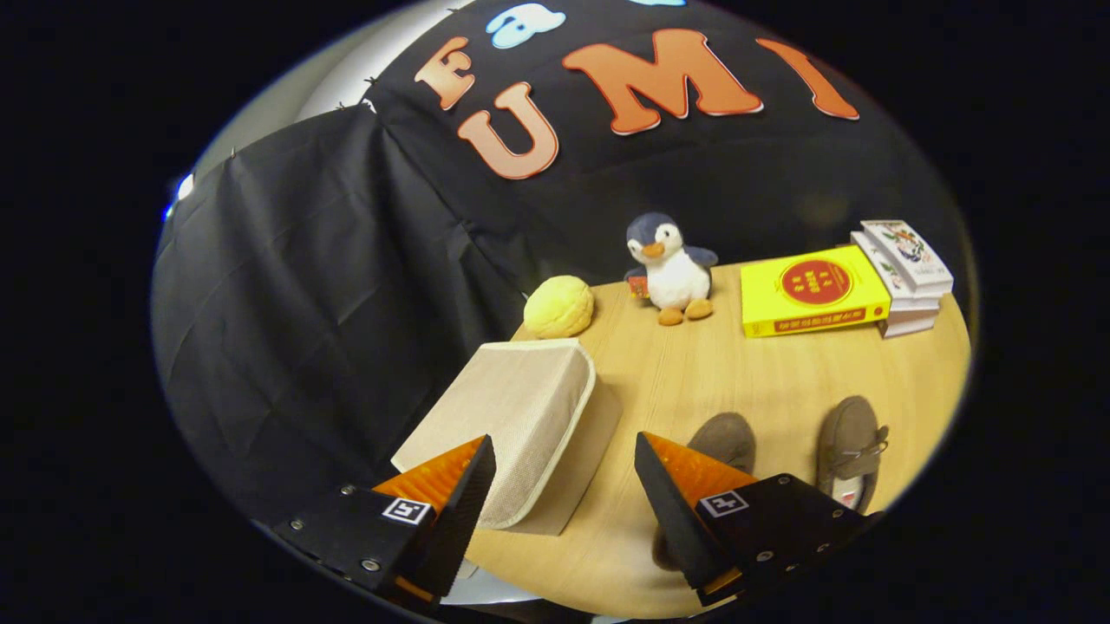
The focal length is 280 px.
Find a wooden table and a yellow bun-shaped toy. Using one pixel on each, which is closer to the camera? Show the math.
Wooden table: pixel (694, 364), depth ≈ 42.6 cm
Yellow bun-shaped toy: pixel (559, 306), depth ≈ 59.4 cm
Compare the depths: 42.6 < 59.4
Answer: wooden table
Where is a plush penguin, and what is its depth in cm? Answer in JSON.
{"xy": [672, 269], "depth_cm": 47.8}
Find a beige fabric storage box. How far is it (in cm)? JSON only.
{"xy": [512, 425], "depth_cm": 27.5}
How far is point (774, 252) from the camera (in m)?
0.531
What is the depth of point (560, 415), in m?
0.284
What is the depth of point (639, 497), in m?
0.290
